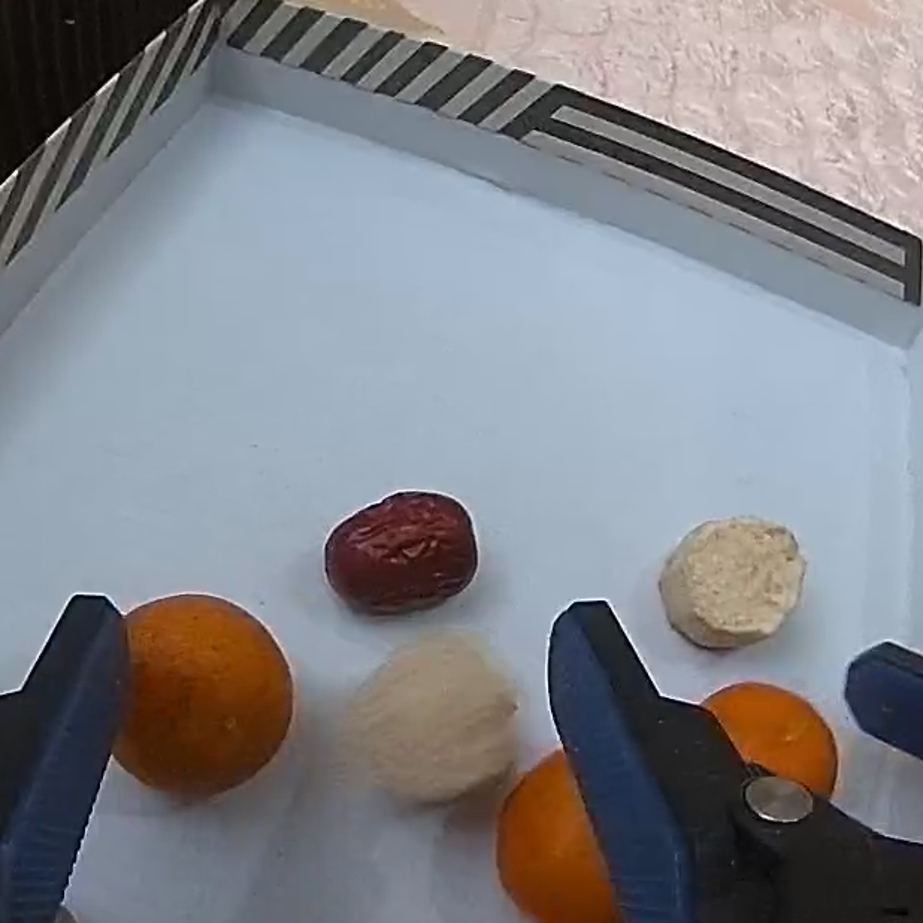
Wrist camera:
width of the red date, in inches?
Approx. 1 inch.

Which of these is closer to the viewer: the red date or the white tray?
The red date.

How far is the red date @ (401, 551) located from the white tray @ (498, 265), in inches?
Approx. 4 inches.

